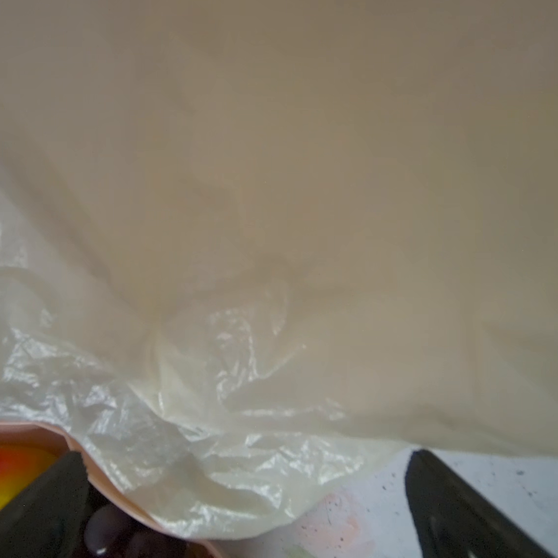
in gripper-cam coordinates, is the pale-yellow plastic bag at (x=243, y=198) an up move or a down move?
up

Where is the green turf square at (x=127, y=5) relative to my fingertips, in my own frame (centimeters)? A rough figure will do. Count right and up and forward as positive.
not found

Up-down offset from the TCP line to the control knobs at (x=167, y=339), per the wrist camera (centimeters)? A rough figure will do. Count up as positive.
control knobs not visible

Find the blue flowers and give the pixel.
not in view

